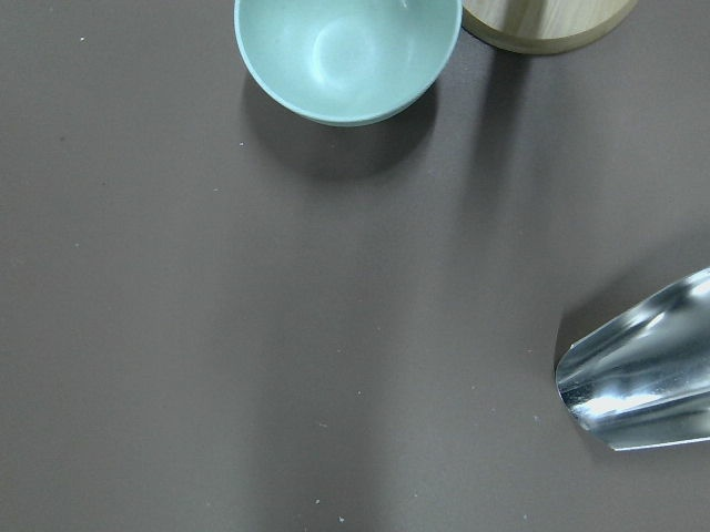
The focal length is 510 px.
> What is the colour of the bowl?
The bowl is a pale blue-green.
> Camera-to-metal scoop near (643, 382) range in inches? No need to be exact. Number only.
12
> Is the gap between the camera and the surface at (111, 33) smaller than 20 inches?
yes
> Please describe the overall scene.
A plain, dark surface scattered with small specks occupies most of the view. A rounded bowl and part of a wooden object lie along the top edge, while a shiny, curved metal object extends in from the right.
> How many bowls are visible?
One bowl.
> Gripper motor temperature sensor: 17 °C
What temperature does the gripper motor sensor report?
The gripper motor sensor reports a temperature of 17 °C.
